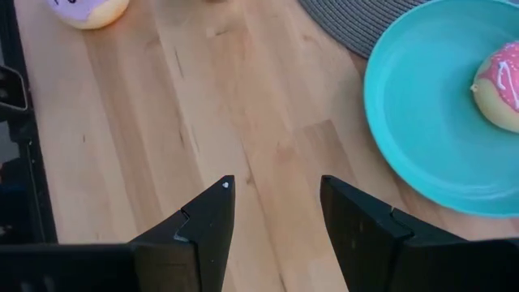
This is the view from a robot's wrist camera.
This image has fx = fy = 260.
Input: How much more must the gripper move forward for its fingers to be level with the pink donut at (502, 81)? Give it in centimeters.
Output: Roughly 12.8 cm.
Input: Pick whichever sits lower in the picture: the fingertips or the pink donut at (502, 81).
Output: The fingertips are lower in the picture.
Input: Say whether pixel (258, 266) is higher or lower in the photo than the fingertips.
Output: Pixel (258, 266) is lower in the photo.
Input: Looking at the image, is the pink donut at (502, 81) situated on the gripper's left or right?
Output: The pink donut at (502, 81)? right.
